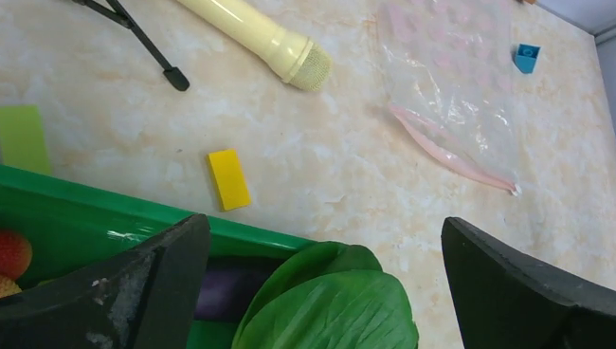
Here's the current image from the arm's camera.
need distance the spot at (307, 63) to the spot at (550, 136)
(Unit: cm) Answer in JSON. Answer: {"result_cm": 47.1}
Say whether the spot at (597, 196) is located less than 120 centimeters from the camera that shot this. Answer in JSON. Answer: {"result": true}
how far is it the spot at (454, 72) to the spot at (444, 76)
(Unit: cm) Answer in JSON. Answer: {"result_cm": 2.2}
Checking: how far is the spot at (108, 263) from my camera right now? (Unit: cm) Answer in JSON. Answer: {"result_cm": 10.1}
